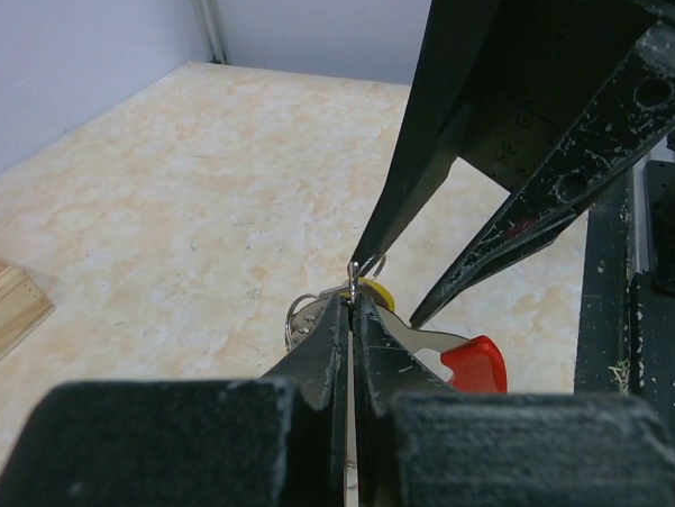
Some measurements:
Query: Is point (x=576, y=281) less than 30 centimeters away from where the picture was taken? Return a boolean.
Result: False
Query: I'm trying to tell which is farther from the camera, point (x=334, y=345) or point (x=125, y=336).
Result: Point (x=125, y=336).
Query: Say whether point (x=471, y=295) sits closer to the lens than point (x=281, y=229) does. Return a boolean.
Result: True
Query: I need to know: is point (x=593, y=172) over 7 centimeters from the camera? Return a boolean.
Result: True
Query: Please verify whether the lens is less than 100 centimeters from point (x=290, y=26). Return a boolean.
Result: True
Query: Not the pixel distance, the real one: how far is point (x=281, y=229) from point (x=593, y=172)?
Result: Approximately 35.6 centimeters.
